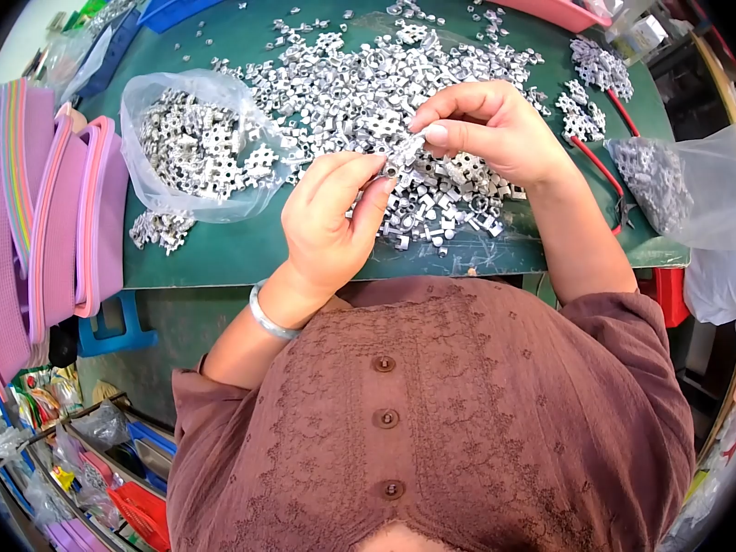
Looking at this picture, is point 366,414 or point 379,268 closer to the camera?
point 366,414

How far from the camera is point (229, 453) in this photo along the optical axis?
0.515 feet

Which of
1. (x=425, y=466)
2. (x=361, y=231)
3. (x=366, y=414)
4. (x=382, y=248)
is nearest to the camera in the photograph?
(x=425, y=466)

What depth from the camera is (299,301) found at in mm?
220

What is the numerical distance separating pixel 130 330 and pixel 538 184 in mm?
1511

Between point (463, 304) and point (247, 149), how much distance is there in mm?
290

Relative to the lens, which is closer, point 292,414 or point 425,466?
point 425,466

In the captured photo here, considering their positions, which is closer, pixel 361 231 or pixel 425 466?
pixel 425 466

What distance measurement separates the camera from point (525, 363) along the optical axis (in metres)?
0.154

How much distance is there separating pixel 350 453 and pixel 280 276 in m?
0.150

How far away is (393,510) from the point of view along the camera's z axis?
0.357 ft

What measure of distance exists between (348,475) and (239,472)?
0.069m

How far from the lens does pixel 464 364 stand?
166 millimetres

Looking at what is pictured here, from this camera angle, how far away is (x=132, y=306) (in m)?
0.940

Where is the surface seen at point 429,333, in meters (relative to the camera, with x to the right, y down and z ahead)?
(0.042, 0.039, 0.186)

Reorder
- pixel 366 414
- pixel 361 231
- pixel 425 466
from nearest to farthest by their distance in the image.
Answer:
pixel 425 466
pixel 366 414
pixel 361 231

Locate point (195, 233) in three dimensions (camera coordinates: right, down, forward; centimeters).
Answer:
(-22.1, -5.5, 31.1)

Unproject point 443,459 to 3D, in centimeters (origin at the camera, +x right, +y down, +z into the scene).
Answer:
(4.2, 10.0, 12.7)

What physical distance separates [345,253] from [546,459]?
184mm

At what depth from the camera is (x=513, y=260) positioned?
0.278 meters

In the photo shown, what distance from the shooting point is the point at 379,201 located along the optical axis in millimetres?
191

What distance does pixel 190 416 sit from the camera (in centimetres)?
19.0

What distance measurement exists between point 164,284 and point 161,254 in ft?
0.139
